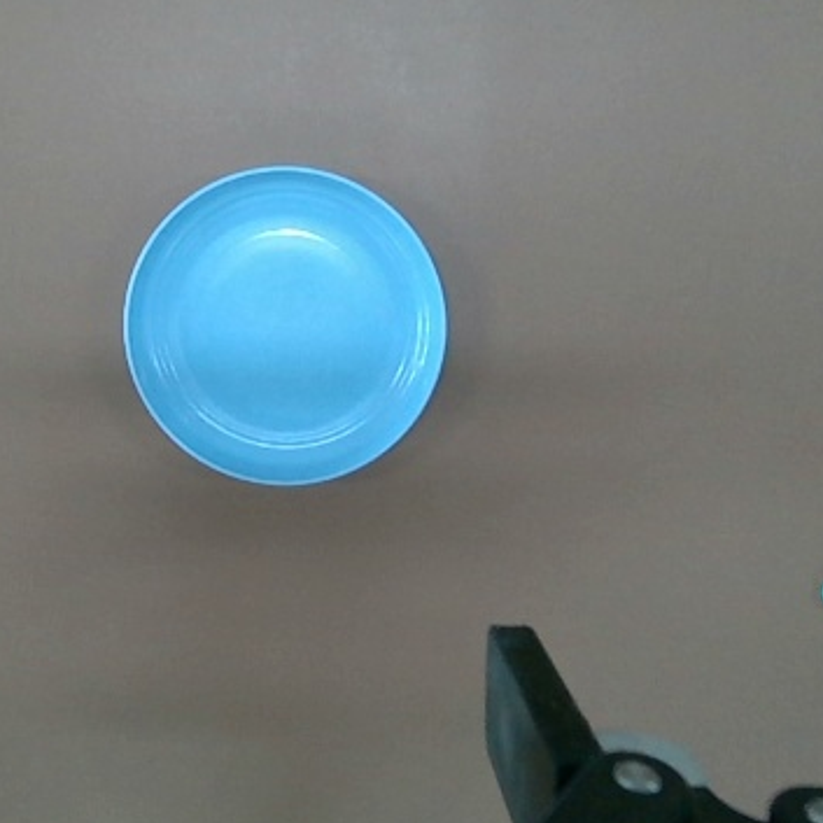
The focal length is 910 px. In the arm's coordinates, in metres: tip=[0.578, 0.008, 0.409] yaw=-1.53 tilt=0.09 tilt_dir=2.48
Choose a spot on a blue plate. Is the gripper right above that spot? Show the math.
Blue plate: pixel (285, 325)
Going straight down, the gripper lands at: (301, 302)
Offset right in the image ≈ -0.011 m
Offset up in the image ≈ -0.015 m
Image right, in the arm's axes = (cos(yaw), sin(yaw)) = (cos(-1.53), sin(-1.53)) = (0.041, -0.999)
Image up, in the arm's axes = (-sin(yaw), cos(yaw)) = (0.999, 0.041)
Move = offset right · image right + offset up · image up = -0.011 · (0.041, -0.999) + (-0.015) · (0.999, 0.041) = (-0.015, 0.010) m
Target = tip + move = (0.578, 0.008) + (-0.015, 0.010) = (0.563, 0.018) m
Length of the move = √((-0.015)² + 0.010²) = 0.018 m
Lined up (within 0.02 m)? 0.018 < 0.02, so yes
